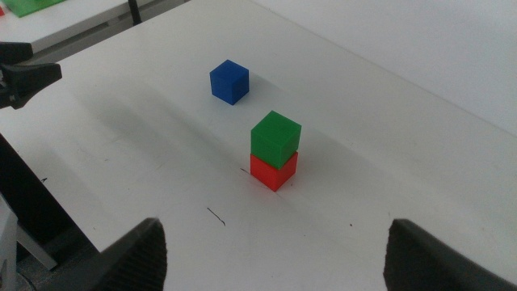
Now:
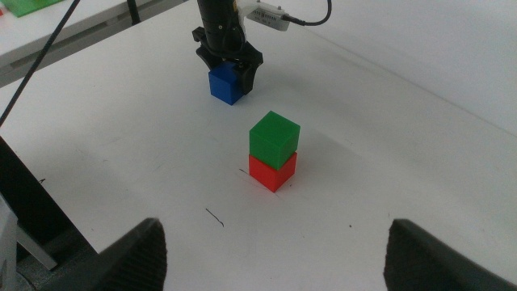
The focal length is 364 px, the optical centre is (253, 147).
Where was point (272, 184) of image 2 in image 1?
[273, 183]
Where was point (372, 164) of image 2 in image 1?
[373, 164]
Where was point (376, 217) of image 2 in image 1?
[377, 216]
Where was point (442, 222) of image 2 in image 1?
[442, 222]
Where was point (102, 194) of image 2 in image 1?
[103, 193]
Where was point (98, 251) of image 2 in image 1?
[100, 250]
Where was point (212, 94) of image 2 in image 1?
[214, 94]
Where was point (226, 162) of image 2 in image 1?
[227, 161]
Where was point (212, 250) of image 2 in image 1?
[214, 249]
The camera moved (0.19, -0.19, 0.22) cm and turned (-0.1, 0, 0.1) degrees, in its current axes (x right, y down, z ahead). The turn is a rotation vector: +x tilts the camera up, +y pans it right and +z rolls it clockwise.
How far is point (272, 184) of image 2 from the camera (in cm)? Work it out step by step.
Match in image 1: (273, 183)
Lens distortion: small
Corrected for the turn = (273, 183) rotated by (0.1, 0, -0.1) degrees = (273, 182)
Shift in y = 182 − 184 = -2 px, too small to triangulate
Depth ≈ 53.3 cm
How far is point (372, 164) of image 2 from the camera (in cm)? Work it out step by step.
Match in image 1: (373, 164)
Lens distortion: small
Corrected for the turn = (373, 164) rotated by (0.1, 0, -0.1) degrees = (373, 163)
Shift in x = 373 − 372 = 1 px, too small to triangulate
Depth ≈ 58.1 cm
